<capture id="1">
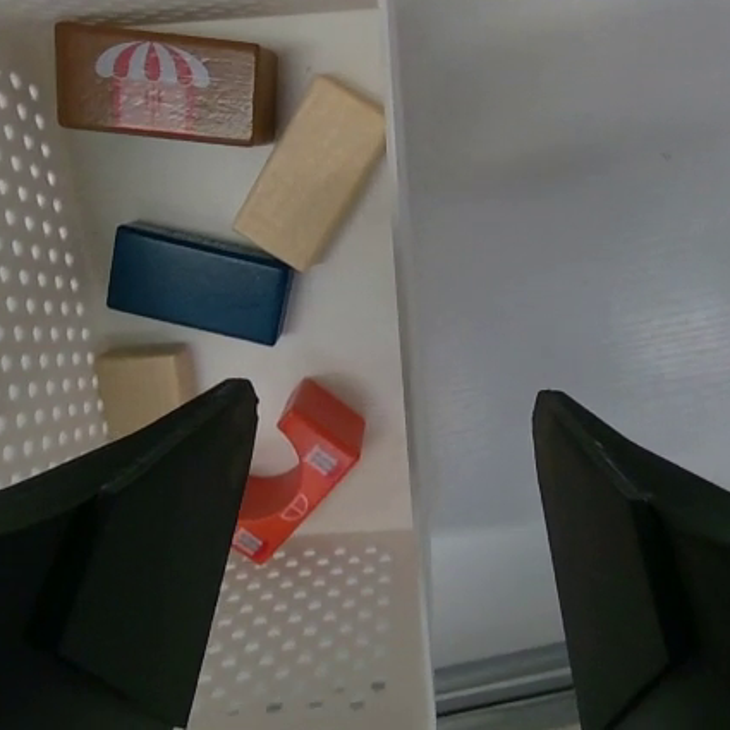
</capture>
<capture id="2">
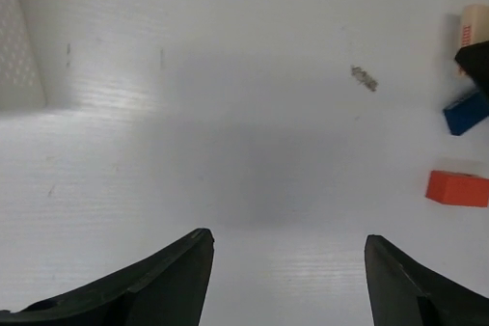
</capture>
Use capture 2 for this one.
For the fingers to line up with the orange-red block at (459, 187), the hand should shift 6.4 in right.
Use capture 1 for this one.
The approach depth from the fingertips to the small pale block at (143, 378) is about 2.3 in.
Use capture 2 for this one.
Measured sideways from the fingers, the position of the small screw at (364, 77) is 2.4 in right.
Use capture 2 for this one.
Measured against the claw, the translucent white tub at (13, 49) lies left.
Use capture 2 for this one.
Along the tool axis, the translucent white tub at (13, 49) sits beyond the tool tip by 6.2 in.
